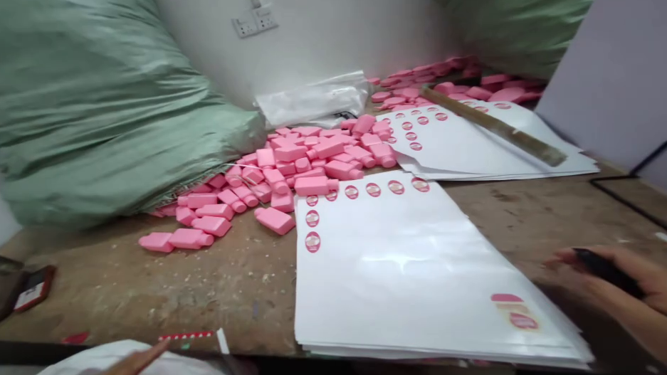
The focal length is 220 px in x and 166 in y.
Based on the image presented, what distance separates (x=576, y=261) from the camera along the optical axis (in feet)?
0.883

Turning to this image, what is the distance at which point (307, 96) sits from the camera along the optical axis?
29.83 inches

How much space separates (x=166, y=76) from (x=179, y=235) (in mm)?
594

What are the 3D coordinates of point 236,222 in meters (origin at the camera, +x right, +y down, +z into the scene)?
(-0.212, 0.103, 0.454)

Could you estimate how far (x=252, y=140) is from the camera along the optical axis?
0.551m

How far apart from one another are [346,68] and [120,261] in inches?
47.40

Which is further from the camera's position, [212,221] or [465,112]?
[465,112]

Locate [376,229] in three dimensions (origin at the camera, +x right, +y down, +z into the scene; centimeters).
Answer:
(6.0, 8.7, 37.5)

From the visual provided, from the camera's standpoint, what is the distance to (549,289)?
1.063ft

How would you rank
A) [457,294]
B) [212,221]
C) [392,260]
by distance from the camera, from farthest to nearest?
[212,221] > [392,260] > [457,294]

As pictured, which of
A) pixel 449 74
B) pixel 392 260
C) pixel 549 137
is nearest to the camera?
pixel 392 260

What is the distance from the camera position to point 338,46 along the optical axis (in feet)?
3.106

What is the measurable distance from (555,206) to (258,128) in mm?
588

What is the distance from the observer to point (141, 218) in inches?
20.13

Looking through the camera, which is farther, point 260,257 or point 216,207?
point 216,207

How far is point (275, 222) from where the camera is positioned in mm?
392

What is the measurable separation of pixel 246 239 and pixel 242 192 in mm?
143

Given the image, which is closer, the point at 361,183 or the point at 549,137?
the point at 361,183

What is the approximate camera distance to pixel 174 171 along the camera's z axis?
43.6cm

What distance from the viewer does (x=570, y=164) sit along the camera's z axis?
1.629 feet

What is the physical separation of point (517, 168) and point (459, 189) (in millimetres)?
113

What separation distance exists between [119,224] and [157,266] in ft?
0.923

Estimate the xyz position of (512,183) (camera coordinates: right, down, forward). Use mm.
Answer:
(292, -11, 474)
